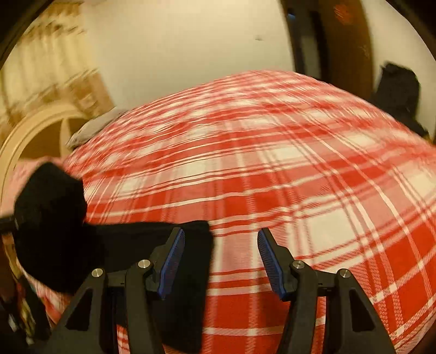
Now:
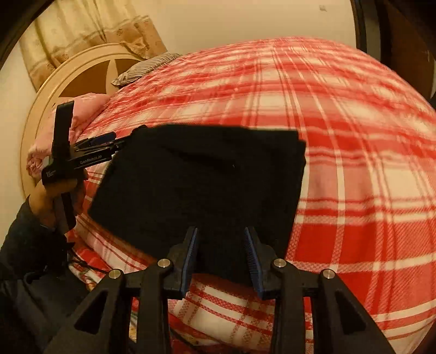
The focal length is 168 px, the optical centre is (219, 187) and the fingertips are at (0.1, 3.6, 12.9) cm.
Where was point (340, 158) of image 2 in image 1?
[254, 223]
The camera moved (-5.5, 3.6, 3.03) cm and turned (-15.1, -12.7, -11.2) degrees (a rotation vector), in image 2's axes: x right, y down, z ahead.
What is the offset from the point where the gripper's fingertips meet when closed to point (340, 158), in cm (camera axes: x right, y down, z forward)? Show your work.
Same point in image 1: (254, 223)
Lens distortion: too large to triangulate
Depth ≈ 14.6 cm
Right of the camera ≈ 13.1 cm
Down from the camera ≈ -3.2 cm
From the fingertips = (right, down, depth) − fingertips = (13.1, -3.2, 14.6) − (0.1, 3.6, 12.9) = (13.0, -6.8, 1.7) cm
Is that point where the fingertips would close? no
